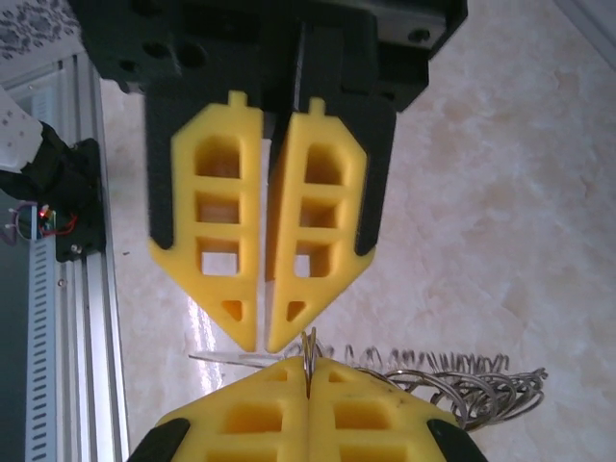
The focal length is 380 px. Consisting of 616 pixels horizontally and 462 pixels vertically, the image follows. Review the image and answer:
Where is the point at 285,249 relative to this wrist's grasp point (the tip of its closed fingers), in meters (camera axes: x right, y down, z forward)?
(-0.006, -0.032, 0.002)

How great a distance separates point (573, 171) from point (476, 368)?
260 mm

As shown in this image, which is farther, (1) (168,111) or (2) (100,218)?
(2) (100,218)

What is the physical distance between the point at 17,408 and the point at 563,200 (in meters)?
0.699

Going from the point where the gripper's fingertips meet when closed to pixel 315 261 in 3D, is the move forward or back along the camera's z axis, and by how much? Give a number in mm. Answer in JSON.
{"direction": "forward", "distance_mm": 19}

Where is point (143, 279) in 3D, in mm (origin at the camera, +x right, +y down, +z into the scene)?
(-215, 58, 494)

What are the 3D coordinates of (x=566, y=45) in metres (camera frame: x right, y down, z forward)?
(0.350, -0.257, 0.508)

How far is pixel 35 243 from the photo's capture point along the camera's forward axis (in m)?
0.549

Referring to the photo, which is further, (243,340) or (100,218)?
(100,218)

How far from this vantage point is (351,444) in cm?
5.8

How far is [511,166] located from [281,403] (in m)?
0.479

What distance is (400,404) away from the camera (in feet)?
0.224

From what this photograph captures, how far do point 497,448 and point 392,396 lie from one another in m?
0.374

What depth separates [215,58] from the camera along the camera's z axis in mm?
87

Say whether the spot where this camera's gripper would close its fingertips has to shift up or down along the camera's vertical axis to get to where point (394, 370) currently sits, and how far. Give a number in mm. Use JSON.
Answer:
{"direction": "down", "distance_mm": 106}

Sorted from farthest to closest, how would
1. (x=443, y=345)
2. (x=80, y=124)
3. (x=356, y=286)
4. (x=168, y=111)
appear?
1. (x=80, y=124)
2. (x=356, y=286)
3. (x=443, y=345)
4. (x=168, y=111)

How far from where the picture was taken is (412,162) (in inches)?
19.14

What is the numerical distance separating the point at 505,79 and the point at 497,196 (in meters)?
0.179

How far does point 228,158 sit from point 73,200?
1.723 feet

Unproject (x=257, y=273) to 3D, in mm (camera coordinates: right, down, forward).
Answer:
(-13, 10, 95)

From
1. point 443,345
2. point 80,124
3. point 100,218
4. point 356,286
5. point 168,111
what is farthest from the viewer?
point 80,124

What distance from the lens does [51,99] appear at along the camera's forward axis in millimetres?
658

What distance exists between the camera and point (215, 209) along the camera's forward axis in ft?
0.318

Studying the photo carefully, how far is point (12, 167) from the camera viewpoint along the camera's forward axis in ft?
1.364

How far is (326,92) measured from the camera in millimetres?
89

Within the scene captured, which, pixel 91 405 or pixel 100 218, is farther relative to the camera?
pixel 100 218

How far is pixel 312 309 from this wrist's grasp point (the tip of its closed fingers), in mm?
17
